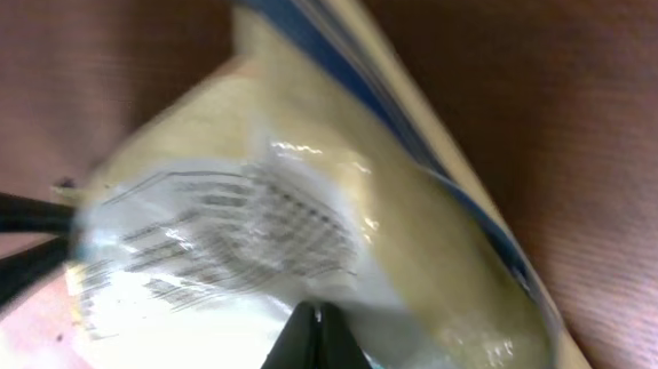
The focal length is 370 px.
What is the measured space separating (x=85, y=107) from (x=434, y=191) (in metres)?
0.16

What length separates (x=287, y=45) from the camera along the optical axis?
9.3 centimetres

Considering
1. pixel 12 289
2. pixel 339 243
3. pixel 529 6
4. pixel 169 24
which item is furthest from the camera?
pixel 12 289

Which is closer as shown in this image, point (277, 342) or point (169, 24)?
point (277, 342)

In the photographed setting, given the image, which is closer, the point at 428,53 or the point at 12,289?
the point at 428,53

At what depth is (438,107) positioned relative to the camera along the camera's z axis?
82 millimetres

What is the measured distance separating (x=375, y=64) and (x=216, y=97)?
0.04m

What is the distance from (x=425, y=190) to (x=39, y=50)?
0.629 ft

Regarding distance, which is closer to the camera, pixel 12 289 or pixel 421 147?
pixel 421 147

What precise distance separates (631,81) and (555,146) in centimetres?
1.5

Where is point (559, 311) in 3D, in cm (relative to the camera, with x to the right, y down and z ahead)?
(5.1, 2.8, 8.3)

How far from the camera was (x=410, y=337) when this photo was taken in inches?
3.46

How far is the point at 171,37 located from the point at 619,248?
0.13 meters

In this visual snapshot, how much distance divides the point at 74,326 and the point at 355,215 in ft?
0.96

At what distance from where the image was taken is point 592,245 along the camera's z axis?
0.07m

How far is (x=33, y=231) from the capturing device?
0.14 m

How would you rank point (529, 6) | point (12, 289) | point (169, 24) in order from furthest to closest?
point (12, 289) > point (169, 24) > point (529, 6)

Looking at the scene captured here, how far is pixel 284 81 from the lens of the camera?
0.306 feet

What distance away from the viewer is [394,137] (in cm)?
8.8

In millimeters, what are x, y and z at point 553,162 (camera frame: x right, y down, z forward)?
(44, -4, 74)

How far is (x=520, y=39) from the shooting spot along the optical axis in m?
0.07

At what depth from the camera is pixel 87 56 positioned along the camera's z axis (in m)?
0.15

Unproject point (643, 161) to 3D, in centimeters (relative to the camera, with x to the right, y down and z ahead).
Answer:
(5.5, -0.4, 6.7)
